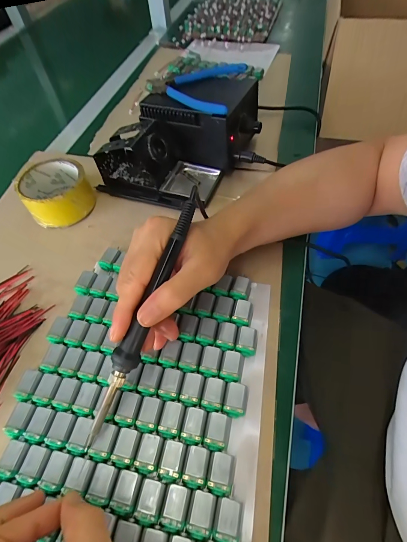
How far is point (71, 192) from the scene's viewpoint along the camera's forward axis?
36.0cm

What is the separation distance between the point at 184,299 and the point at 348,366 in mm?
348

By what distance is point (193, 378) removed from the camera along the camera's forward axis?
0.854 feet

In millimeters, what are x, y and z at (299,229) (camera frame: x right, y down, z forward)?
(109, -47, 327)

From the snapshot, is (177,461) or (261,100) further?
(261,100)

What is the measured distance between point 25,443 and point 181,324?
0.528 ft

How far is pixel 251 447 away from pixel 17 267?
1.068 ft

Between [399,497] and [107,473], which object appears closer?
[107,473]

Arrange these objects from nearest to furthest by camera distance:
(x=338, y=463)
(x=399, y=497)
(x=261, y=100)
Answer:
(x=399, y=497) < (x=338, y=463) < (x=261, y=100)

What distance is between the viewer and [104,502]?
0.701 ft

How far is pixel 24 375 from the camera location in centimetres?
26.8

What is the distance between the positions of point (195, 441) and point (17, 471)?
0.14 m

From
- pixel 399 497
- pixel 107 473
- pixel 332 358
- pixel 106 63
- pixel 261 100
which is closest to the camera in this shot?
pixel 107 473

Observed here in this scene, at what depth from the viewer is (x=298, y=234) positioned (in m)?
0.34

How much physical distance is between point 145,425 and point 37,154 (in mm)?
457

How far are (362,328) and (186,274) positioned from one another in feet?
1.18

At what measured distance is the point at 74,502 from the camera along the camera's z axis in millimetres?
188

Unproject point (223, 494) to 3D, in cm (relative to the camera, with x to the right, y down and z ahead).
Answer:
(1.5, 16.6, 21.4)

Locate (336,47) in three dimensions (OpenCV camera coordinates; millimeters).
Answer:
(251, -423, 544)

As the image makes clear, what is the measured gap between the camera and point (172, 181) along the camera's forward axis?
0.42m

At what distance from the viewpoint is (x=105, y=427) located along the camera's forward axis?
0.24 m

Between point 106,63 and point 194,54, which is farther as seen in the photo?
point 106,63

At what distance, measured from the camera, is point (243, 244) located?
0.30m
